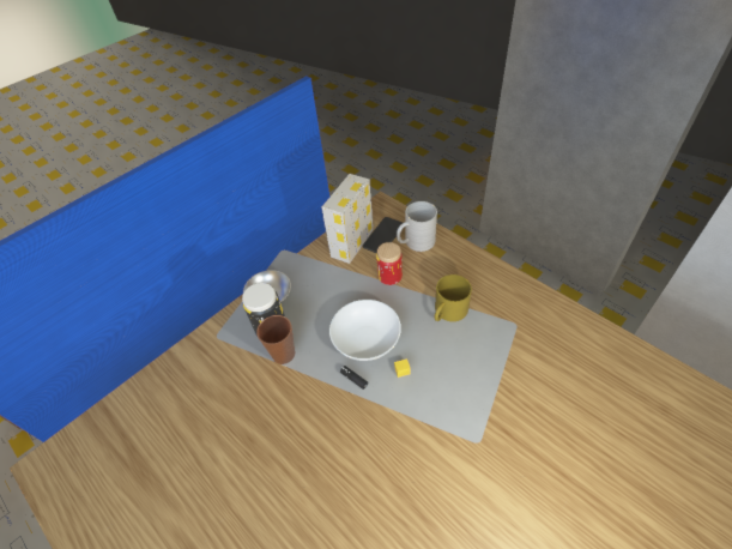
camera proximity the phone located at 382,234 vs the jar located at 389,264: the jar
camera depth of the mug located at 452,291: 1.24 m
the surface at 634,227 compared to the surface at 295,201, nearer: the surface at 295,201
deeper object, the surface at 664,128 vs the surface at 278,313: the surface at 664,128
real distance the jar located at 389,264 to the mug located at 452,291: 0.18 m
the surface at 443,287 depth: 1.22 m
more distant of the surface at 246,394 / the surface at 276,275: the surface at 276,275
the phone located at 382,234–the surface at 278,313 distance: 0.42 m
